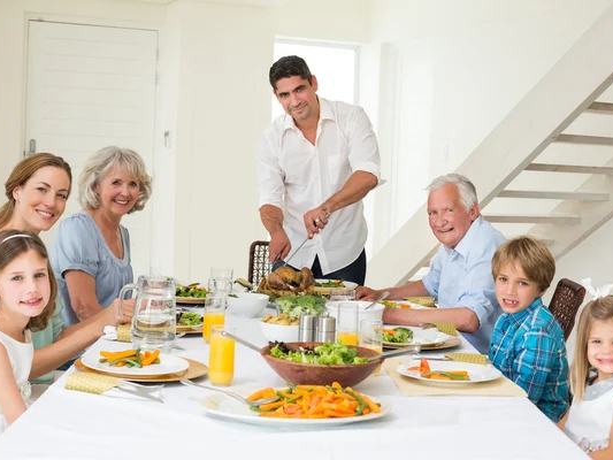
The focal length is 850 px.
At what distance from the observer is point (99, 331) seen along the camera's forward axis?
2.21 meters

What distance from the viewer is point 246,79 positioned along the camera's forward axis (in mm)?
6739

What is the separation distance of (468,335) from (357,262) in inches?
44.1

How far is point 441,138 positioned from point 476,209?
395 centimetres

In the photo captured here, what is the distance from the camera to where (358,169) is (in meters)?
3.72

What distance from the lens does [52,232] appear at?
6.77 m

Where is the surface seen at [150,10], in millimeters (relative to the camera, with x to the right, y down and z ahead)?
(-1266, -1774, 6844)

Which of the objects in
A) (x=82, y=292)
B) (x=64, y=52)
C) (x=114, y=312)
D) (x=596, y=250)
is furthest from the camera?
(x=64, y=52)

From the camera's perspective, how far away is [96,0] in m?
6.72

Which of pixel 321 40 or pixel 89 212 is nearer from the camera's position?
pixel 89 212

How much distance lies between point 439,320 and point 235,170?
4428 mm

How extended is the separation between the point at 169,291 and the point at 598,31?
3.00 meters

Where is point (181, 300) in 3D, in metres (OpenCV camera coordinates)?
(-0.44, 0.25, 2.96)

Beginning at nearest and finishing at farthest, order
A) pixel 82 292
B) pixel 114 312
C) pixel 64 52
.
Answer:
1. pixel 114 312
2. pixel 82 292
3. pixel 64 52

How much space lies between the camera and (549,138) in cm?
435

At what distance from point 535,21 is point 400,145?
2.05 meters

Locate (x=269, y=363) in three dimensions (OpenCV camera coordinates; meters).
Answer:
(-0.07, 0.27, 1.69)

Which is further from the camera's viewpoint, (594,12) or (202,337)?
(594,12)

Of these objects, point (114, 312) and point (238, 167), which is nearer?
point (114, 312)

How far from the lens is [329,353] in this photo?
170 cm

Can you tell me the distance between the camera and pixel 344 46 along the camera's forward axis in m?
7.95

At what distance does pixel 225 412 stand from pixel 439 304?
186 cm

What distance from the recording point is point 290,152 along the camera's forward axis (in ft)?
12.7
